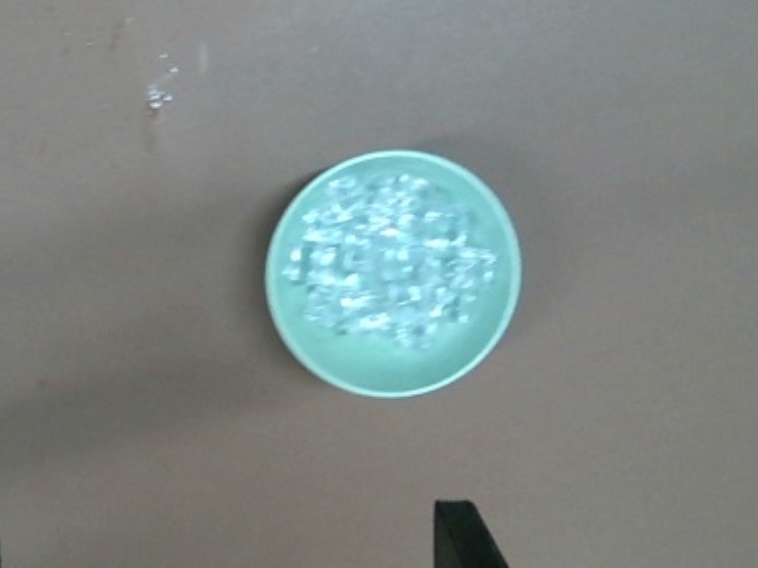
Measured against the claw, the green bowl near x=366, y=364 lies right.
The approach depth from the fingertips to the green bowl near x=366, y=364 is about 0.29 m.
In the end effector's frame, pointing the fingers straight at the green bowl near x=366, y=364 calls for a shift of 0.07 m right and 0.05 m down.
